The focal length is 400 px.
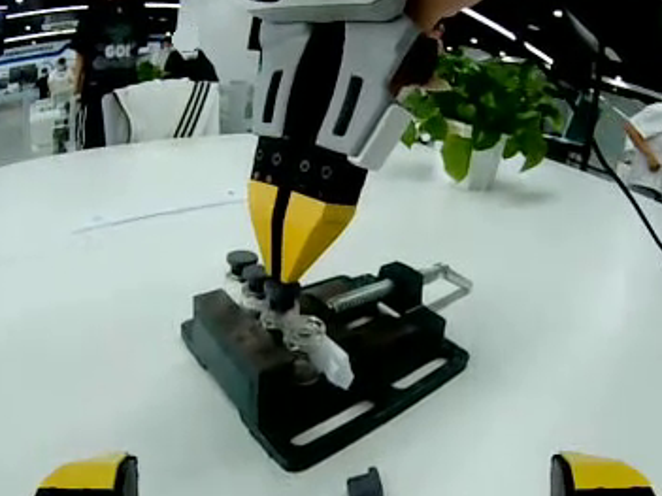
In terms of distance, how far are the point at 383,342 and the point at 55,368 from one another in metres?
0.214

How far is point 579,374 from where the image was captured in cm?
25.4

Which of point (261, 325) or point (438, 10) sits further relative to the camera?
point (261, 325)

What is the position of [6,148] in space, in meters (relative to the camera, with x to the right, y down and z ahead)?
(-1.726, -0.595, 1.572)

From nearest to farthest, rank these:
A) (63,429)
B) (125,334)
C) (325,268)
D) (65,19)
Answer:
(63,429), (125,334), (325,268), (65,19)

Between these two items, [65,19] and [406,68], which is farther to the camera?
[65,19]

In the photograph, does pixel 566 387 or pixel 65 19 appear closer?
pixel 566 387

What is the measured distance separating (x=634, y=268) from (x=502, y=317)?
1.227 ft

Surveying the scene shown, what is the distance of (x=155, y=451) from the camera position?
6.56 inches

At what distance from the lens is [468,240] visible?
1.640 ft

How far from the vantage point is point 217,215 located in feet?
1.618

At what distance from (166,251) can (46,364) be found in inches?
7.49

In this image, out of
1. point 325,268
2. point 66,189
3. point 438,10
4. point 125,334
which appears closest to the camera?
point 438,10

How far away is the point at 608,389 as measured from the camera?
9.38 inches

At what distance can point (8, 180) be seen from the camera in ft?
2.120

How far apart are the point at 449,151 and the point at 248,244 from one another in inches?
19.53

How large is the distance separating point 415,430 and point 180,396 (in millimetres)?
135

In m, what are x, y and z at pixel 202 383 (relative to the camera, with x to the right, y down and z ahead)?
(-0.077, 0.079, 0.219)

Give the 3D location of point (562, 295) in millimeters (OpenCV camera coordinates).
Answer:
(253, 46, 382)

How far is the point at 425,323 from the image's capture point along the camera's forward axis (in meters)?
0.258

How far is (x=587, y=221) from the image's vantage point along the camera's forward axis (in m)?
0.720

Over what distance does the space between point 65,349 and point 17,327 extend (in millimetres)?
63

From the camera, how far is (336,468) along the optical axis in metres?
0.173
